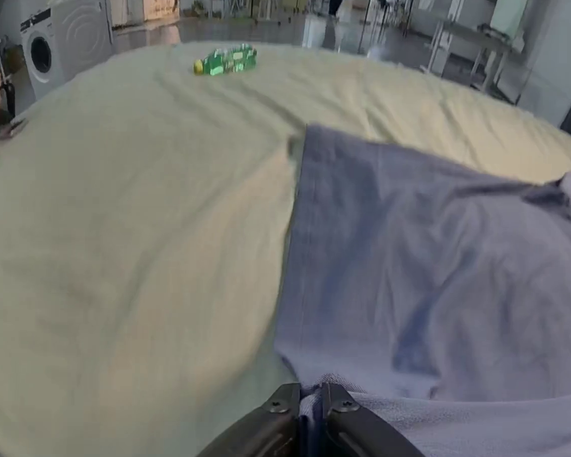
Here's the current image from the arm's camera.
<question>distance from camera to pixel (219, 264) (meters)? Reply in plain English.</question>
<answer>The distance from the camera to pixel (219, 264) is 0.244 meters.</answer>
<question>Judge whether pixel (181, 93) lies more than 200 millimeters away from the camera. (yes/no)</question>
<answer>Yes.</answer>
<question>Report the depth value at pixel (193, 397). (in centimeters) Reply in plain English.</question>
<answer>The camera is separated from pixel (193, 397) by 16.8 centimeters.</answer>
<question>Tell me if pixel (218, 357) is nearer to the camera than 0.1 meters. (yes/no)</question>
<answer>No.</answer>
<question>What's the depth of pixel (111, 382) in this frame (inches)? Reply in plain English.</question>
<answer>In camera coordinates, pixel (111, 382) has a depth of 6.6 inches.</answer>
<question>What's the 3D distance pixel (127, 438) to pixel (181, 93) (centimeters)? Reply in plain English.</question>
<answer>As the crow flies, pixel (127, 438) to pixel (181, 93) is 56.4 centimeters.</answer>
